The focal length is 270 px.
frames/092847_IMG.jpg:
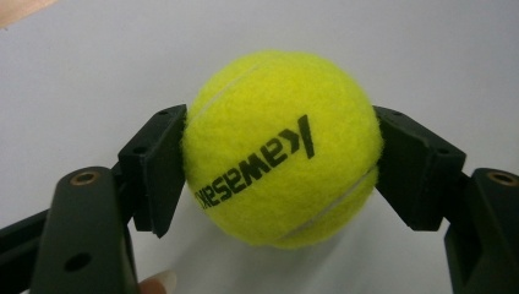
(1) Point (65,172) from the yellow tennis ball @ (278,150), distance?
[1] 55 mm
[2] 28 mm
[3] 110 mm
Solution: 3
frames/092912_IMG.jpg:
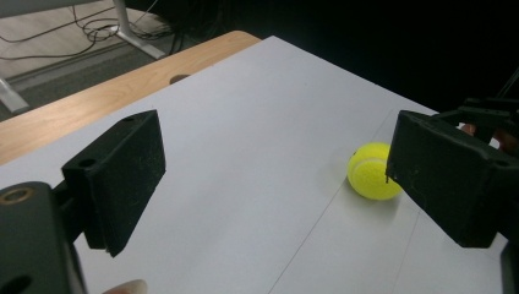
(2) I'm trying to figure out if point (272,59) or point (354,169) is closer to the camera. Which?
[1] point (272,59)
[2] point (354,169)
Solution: 2
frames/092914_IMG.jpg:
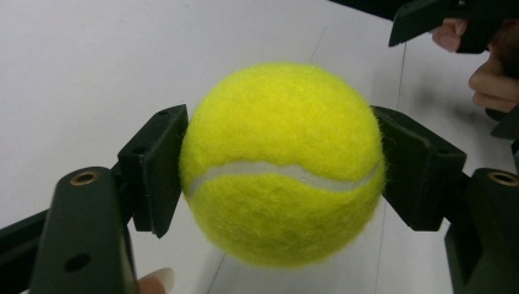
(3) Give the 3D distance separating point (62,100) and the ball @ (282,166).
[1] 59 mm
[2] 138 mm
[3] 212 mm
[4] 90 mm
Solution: 3
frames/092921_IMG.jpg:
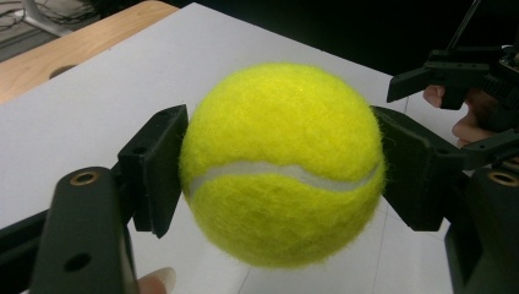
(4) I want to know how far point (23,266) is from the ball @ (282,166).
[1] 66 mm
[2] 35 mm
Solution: 1
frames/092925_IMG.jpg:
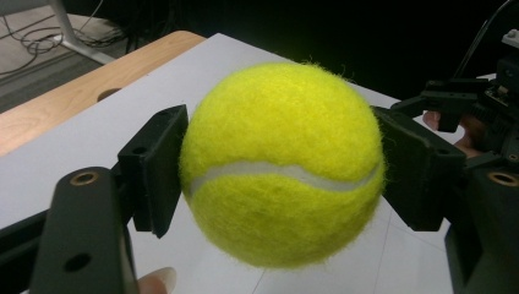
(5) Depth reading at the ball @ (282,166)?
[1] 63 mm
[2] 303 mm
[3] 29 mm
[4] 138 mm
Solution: 1
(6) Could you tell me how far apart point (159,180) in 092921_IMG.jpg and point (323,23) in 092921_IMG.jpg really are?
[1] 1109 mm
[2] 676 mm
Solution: 1
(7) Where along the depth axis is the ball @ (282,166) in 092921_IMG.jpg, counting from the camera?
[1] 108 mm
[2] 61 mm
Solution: 2
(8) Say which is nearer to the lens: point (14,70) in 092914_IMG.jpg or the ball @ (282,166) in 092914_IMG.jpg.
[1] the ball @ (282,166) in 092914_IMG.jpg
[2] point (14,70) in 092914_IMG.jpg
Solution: 1
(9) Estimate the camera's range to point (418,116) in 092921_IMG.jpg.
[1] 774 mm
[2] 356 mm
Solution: 2
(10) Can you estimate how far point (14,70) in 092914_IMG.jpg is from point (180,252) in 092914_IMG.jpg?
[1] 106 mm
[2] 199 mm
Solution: 2
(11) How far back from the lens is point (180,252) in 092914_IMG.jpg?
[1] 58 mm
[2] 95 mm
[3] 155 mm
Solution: 3
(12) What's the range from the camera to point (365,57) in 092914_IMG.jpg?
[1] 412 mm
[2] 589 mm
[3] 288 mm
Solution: 3
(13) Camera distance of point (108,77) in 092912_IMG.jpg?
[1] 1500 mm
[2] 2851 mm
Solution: 1
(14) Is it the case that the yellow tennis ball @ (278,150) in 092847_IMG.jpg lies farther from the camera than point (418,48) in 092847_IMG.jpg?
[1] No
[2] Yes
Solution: 1
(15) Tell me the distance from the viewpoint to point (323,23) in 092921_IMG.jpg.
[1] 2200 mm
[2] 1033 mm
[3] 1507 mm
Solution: 2
